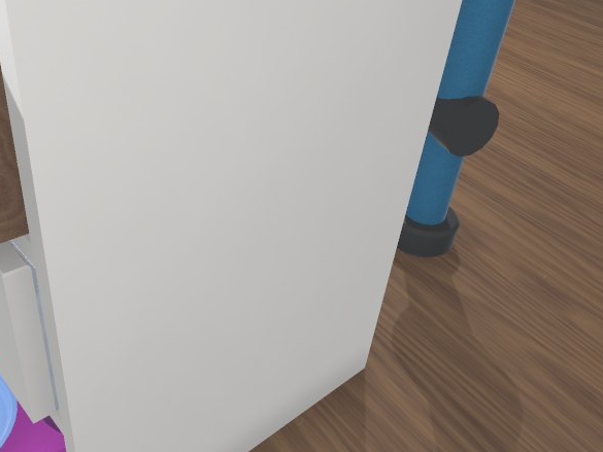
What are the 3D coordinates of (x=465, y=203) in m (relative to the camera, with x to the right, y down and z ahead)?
(0.207, -0.029, 0.788)

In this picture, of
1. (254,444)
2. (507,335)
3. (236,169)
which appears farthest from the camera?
(507,335)

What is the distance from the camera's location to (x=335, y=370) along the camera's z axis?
507 mm

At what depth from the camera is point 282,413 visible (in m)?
0.479

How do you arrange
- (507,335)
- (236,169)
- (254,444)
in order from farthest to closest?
(507,335) > (254,444) > (236,169)

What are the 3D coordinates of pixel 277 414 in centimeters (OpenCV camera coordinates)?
(-1.8, 14.2, 47.3)

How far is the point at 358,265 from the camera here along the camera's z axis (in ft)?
1.446

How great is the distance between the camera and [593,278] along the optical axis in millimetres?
694

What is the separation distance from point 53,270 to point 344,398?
32.5 centimetres

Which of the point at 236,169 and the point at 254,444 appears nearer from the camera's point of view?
the point at 236,169

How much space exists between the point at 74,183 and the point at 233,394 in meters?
0.217

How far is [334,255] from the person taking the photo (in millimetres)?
410

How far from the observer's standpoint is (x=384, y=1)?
31.4 cm

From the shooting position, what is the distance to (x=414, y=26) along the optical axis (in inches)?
13.48

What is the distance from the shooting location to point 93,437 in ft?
1.077

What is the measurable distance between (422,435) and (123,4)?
1.334 feet

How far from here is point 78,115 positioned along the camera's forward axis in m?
0.226

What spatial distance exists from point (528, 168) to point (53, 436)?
701mm

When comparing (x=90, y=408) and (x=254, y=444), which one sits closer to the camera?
(x=90, y=408)

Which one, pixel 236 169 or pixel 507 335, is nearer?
pixel 236 169

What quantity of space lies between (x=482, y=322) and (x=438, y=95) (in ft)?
0.743

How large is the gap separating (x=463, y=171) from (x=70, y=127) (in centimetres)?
69.9

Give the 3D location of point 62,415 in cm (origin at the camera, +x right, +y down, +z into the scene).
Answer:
(-12.1, 9.6, 31.8)
